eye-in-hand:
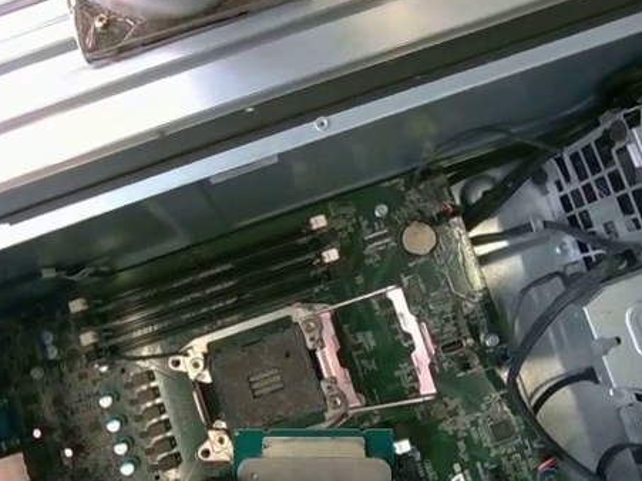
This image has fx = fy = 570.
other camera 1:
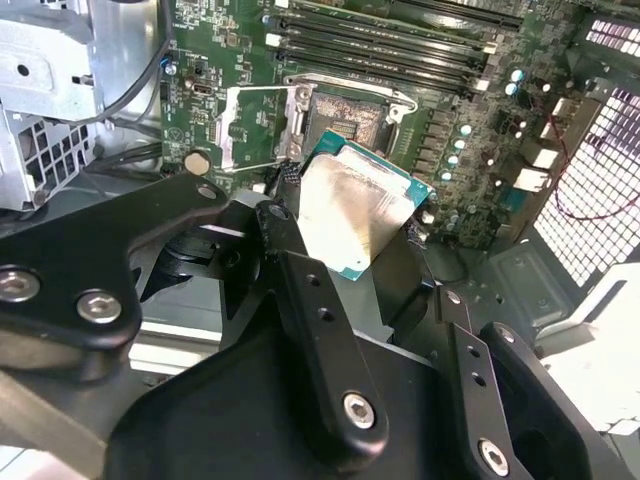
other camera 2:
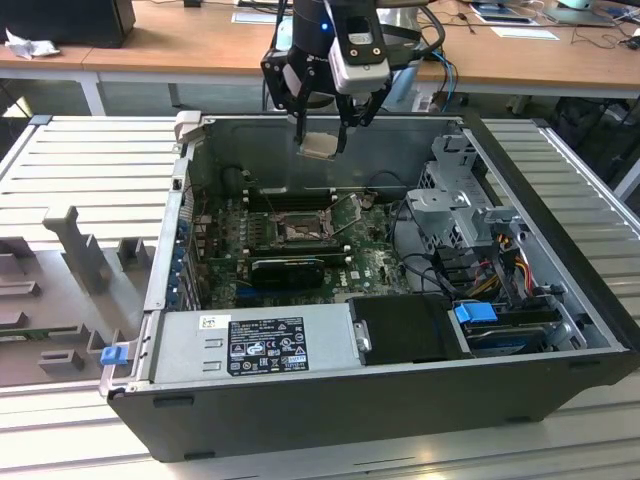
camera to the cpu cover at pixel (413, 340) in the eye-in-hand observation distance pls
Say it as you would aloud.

thirteen inches

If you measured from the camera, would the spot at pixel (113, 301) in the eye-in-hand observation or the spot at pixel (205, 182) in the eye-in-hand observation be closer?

the spot at pixel (205, 182) in the eye-in-hand observation

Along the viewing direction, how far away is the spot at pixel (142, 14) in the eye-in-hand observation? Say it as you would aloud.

fourteen inches

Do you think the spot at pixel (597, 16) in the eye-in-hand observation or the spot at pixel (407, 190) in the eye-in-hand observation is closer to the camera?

the spot at pixel (597, 16) in the eye-in-hand observation

